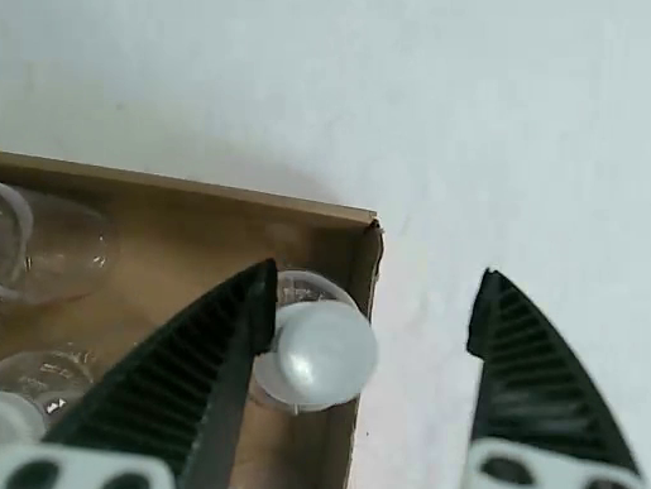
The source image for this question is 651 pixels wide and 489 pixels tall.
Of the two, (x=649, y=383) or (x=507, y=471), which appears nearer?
(x=507, y=471)

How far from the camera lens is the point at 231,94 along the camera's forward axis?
0.864ft

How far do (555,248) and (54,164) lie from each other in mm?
210

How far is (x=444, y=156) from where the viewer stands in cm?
26.4

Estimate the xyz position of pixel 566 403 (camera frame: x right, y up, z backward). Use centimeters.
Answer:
(3.8, -2.5, -9.1)

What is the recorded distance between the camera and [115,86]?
0.861 ft

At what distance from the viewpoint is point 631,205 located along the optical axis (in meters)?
0.26

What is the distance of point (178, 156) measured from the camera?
0.851 feet

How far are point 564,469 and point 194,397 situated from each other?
0.06m

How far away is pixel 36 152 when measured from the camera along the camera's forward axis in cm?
26.0

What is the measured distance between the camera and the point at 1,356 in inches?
9.54

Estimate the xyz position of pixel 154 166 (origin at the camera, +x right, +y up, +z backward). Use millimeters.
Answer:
(-78, 36, -258)

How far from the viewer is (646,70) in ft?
0.89

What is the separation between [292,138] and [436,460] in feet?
0.51

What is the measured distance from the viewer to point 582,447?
84 mm

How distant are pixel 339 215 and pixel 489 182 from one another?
0.320 ft

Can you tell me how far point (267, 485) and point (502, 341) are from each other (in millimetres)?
176

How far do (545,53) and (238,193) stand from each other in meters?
0.17

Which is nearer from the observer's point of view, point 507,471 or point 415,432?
point 507,471

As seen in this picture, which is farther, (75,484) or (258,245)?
(258,245)

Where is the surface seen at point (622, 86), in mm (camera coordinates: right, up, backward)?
(140, 75, -270)
